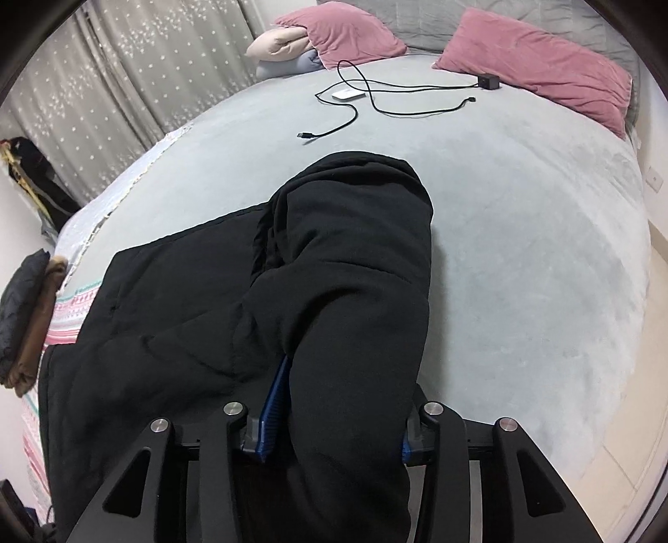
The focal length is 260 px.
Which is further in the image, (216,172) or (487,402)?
(216,172)

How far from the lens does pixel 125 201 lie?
516 mm

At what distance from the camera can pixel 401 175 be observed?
0.14 metres

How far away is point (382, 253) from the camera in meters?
0.11

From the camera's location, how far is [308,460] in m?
0.07

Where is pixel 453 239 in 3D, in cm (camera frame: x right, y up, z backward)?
(9.2, 4.3, -18.5)

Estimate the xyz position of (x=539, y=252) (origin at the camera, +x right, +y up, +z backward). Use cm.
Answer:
(16.4, 3.4, -15.8)

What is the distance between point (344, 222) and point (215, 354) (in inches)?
3.86

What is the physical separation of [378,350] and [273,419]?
0.04 meters

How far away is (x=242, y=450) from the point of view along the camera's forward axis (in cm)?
6.0

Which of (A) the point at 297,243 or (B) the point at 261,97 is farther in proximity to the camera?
(B) the point at 261,97

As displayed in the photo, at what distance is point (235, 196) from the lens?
0.31m

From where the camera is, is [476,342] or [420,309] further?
[476,342]

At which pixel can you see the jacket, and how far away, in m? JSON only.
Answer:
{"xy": [355, 292], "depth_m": 0.094}

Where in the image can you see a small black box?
[488,81]

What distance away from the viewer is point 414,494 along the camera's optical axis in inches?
4.09

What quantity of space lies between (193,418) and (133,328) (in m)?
0.10

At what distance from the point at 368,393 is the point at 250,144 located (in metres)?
0.49

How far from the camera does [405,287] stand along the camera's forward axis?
0.329 ft
